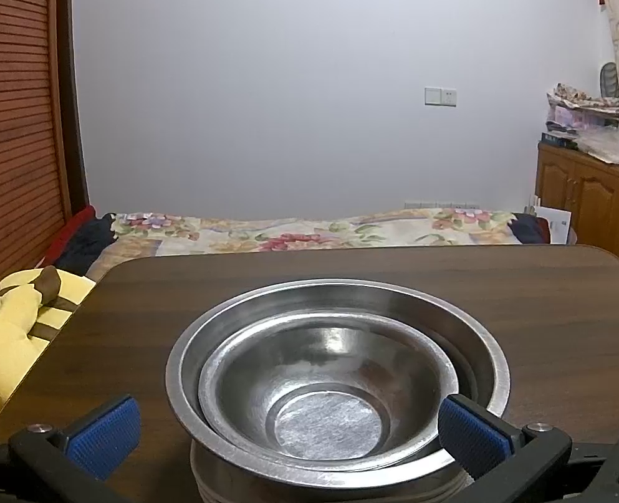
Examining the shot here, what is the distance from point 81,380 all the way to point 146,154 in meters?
2.150

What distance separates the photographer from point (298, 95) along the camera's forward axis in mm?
2210

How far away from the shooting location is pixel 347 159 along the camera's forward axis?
2323 mm

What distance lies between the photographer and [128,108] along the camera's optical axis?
2195mm

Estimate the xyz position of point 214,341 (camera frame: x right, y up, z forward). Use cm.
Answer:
(-5.4, -5.1, 25.7)

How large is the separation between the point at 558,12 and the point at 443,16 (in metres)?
0.700

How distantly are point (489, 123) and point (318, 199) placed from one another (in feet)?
3.287

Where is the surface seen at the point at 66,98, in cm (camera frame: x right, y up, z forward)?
(-73.9, 48.6, 123.3)

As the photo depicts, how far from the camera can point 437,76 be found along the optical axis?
218.1cm

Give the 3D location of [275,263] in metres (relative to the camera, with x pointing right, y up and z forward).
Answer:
(-0.040, -0.015, 0.549)

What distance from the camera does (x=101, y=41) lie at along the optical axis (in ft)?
6.774

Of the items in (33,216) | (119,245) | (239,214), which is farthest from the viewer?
(239,214)

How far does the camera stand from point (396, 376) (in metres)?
0.259

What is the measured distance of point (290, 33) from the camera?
6.902ft

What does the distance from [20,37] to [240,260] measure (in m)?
0.981

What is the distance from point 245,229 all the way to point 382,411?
1350 mm

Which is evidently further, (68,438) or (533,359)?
(533,359)

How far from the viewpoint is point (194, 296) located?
47.5 cm

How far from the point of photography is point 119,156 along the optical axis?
89.67 inches

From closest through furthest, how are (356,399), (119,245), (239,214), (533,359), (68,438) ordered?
(68,438) < (356,399) < (533,359) < (119,245) < (239,214)

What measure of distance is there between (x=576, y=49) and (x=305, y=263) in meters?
2.444

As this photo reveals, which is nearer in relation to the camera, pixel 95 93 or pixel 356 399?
pixel 356 399
